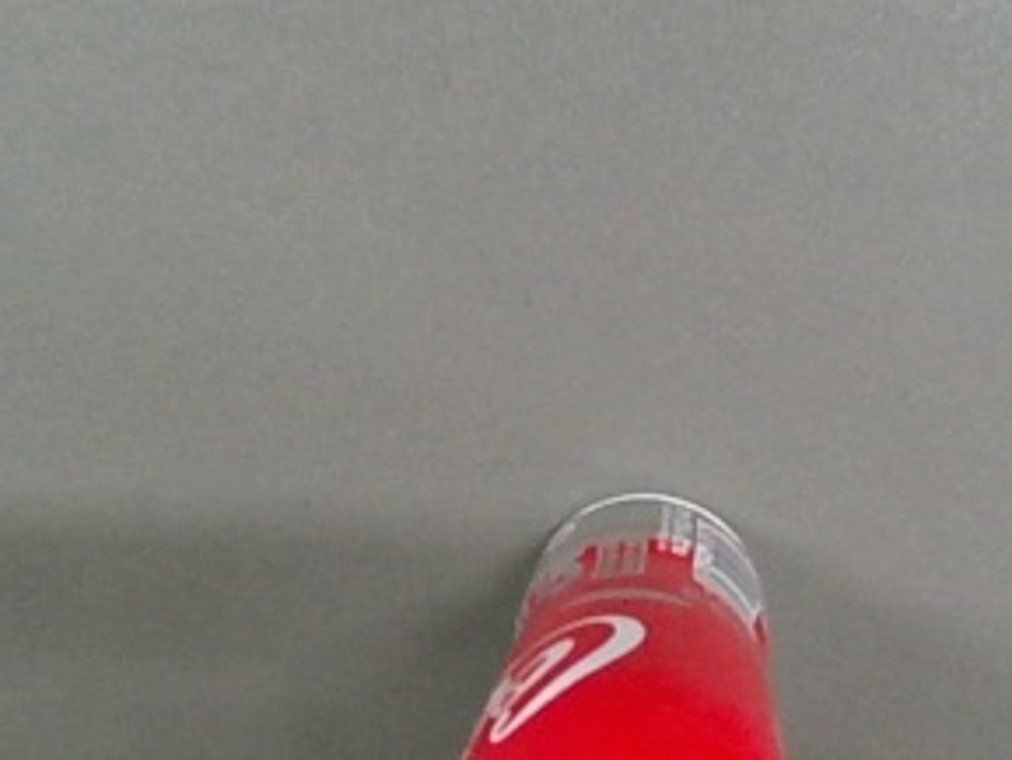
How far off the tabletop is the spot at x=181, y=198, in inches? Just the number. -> 0.0
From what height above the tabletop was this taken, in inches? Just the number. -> 11.5
